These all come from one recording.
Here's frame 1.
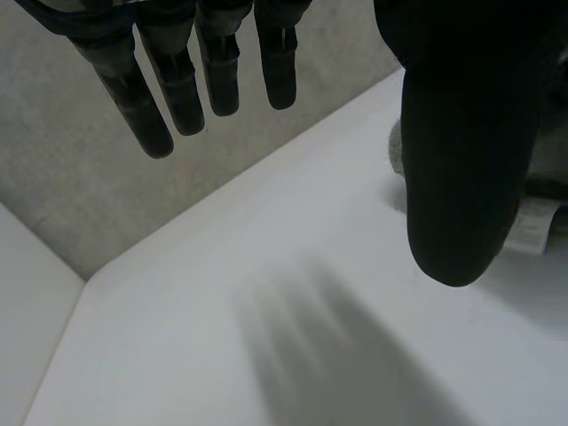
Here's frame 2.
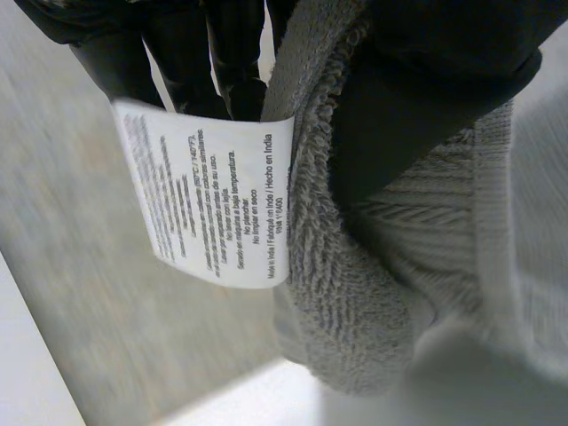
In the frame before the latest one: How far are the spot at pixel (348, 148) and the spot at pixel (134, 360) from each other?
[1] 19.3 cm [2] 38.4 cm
[2] 38.4 cm
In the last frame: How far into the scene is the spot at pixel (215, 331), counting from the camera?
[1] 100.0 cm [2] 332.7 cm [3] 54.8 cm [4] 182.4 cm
[3] 54.8 cm
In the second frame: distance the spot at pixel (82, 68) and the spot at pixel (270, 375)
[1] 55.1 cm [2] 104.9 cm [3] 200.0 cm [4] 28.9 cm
[1] 55.1 cm
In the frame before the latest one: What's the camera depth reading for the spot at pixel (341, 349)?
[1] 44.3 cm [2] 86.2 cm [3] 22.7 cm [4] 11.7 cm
[3] 22.7 cm
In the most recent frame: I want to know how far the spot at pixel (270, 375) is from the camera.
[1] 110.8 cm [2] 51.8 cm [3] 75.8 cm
[2] 51.8 cm
